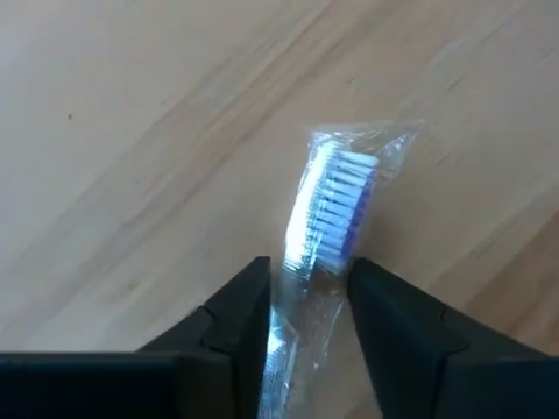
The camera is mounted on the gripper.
Of the spot at (x=408, y=341) and the spot at (x=294, y=238), which has the smaller depth? the spot at (x=408, y=341)
Find out if the spot at (x=112, y=27) is farther than 2 inches from the camera yes
For this image, determine the depth of the wrapped white-blue toothbrush at (x=337, y=199). 3.4 inches
